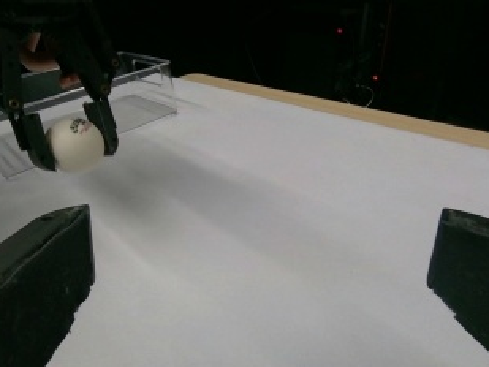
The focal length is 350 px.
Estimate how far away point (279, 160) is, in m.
0.383
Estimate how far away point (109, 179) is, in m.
0.381
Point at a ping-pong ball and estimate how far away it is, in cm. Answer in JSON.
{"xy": [73, 135], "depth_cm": 23.0}
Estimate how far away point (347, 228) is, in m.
0.278
